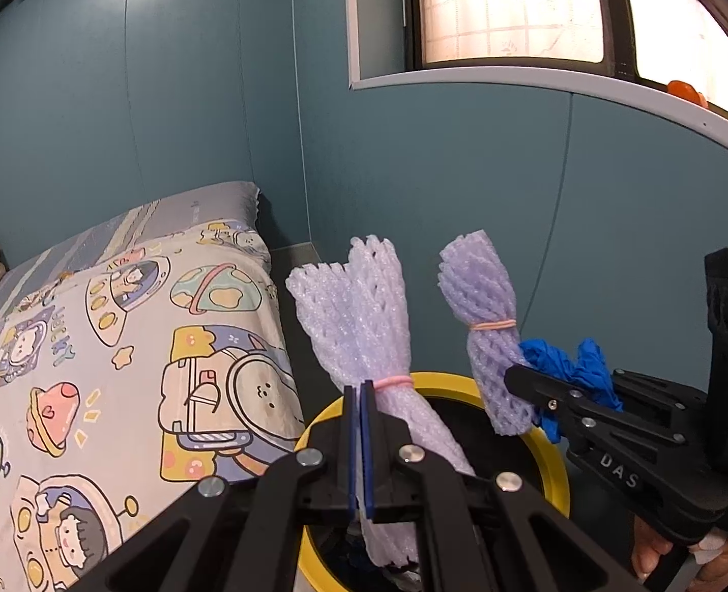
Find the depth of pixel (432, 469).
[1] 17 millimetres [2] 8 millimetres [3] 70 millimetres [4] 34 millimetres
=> 3
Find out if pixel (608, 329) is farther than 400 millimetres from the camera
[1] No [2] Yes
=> 1
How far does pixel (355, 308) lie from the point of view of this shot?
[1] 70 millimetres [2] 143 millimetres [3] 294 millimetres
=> 2
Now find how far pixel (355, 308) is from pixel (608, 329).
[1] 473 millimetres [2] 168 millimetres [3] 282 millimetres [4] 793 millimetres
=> 3
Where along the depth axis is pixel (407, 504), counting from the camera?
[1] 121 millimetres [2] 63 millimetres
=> 2
